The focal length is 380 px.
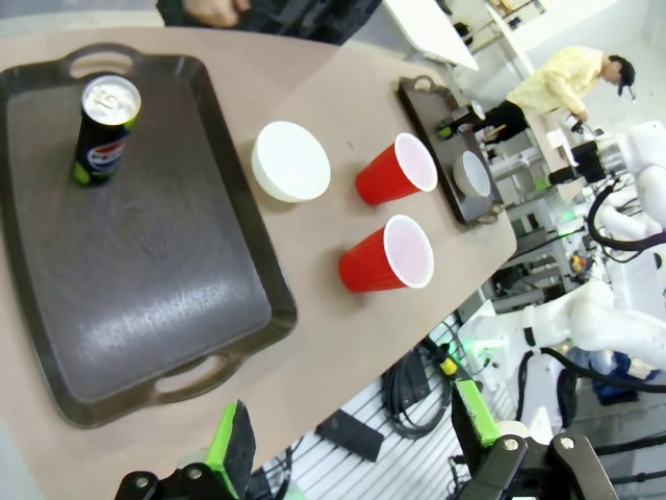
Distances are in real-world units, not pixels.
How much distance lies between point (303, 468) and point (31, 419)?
0.495 meters

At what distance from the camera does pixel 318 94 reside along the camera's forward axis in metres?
0.704

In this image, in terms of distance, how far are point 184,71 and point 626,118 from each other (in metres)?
5.078

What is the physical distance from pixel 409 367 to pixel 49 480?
0.720 meters

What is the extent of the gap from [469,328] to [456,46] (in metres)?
1.221

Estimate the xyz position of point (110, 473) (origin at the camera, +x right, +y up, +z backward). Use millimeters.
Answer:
(-210, -211, -286)

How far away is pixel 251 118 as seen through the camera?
55.1 cm

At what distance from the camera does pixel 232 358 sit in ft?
1.375

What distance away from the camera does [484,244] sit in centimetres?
93.7

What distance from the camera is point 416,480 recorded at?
75.9 cm

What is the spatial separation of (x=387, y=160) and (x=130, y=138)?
15.12 inches

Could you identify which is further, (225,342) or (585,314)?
(585,314)

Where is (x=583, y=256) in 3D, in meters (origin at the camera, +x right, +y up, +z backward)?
(2.264, 0.013, -2.775)

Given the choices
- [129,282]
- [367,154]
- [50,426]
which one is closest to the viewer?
[50,426]

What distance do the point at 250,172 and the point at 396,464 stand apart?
2.228 feet

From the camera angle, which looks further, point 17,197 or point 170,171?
point 170,171

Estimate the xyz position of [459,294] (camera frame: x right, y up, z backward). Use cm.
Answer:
(30.1, -8.1, -80.7)

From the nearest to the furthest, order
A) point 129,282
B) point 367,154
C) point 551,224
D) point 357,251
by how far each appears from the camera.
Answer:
point 129,282, point 357,251, point 367,154, point 551,224

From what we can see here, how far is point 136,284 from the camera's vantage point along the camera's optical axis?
14.37 inches

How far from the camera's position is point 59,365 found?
0.931 feet

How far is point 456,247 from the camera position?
855 mm

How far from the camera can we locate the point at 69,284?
31.0 cm
